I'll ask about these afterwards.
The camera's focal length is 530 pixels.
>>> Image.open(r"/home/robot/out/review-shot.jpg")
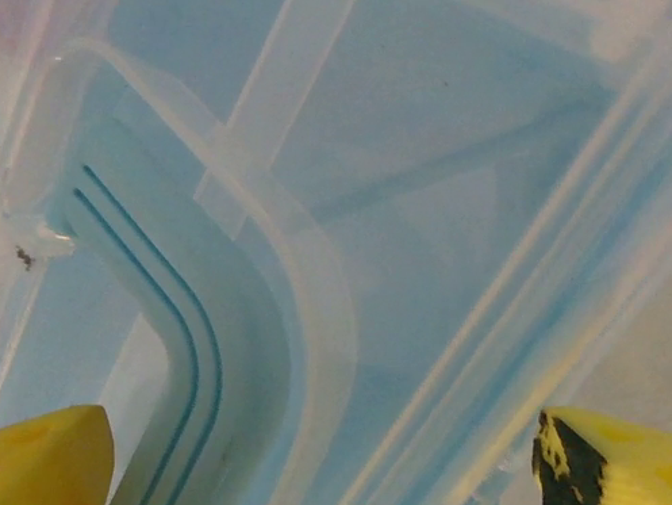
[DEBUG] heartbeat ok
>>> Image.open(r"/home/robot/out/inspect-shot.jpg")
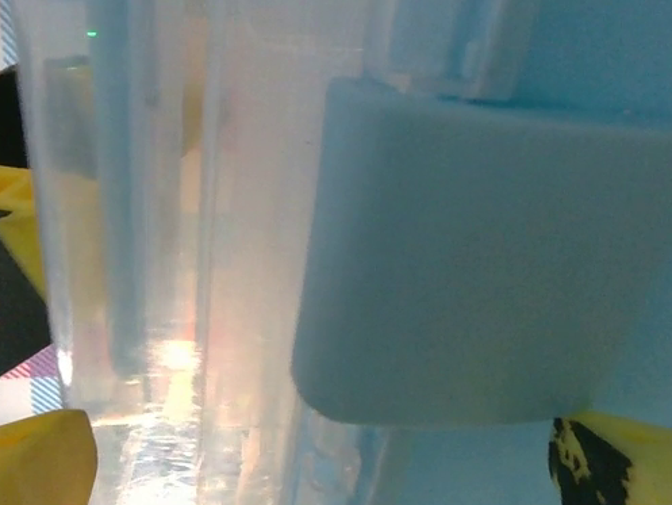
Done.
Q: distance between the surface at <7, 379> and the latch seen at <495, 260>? My estimate is 78 cm.
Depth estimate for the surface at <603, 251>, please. About 8 cm from the camera.
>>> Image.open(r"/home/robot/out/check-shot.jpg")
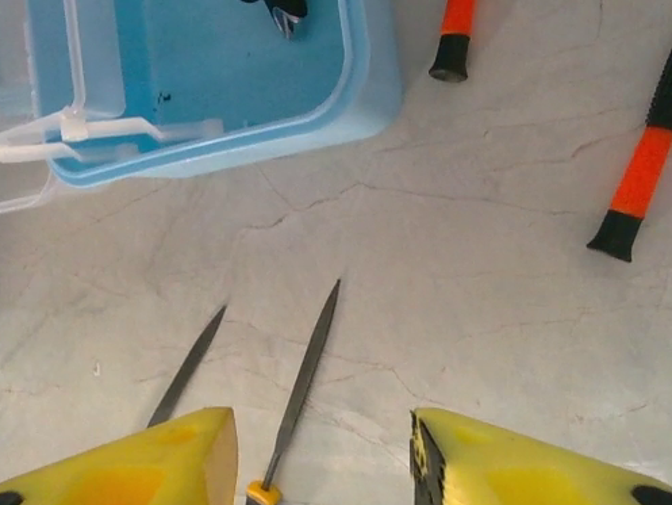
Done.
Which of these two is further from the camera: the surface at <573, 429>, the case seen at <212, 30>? The farther one is the case seen at <212, 30>.
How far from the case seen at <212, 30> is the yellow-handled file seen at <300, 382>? roughly 19 cm
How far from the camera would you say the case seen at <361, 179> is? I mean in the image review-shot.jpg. Roughly 20 cm from the viewpoint.
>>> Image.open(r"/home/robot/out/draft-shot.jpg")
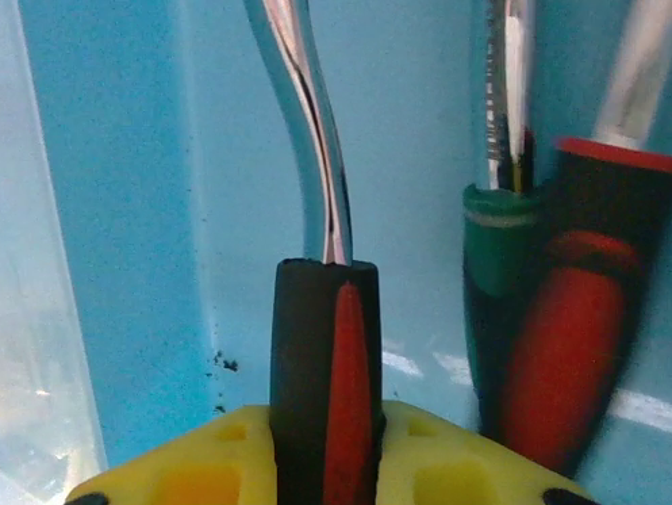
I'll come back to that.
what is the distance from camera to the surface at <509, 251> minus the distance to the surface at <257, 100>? Approximately -4 cm.
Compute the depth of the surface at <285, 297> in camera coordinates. Its depth is about 8 cm.
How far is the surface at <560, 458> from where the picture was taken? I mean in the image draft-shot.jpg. Somewhere near 10 cm.
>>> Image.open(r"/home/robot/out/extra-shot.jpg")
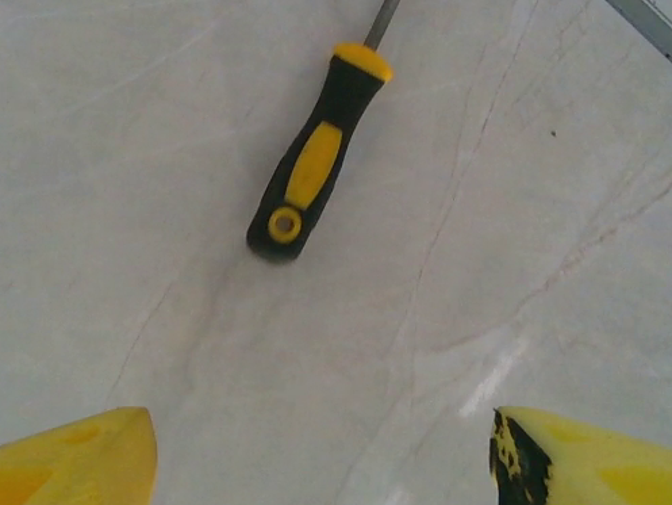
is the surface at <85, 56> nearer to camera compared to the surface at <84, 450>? no
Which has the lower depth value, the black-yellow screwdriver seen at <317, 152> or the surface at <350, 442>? It's the black-yellow screwdriver seen at <317, 152>.
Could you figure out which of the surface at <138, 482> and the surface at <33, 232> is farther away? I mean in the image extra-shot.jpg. The surface at <33, 232>, it's more distant.
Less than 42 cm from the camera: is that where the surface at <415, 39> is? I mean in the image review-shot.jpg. yes
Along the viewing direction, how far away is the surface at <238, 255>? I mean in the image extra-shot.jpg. That's 15 cm.
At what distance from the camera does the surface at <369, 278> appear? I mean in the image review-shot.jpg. I'd estimate 20 cm.
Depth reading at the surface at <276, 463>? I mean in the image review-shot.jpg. About 22 cm from the camera.
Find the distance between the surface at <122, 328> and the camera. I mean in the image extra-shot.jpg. I'd estimate 15 cm.
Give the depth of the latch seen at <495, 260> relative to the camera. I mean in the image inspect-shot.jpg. 7 cm or so.
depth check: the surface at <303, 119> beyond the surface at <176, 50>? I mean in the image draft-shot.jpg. no
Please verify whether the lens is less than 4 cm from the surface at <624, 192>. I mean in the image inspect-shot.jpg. no
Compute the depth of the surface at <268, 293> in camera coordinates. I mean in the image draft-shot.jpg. 15 cm or so.
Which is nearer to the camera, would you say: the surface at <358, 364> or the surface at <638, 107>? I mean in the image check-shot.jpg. The closer one is the surface at <638, 107>.
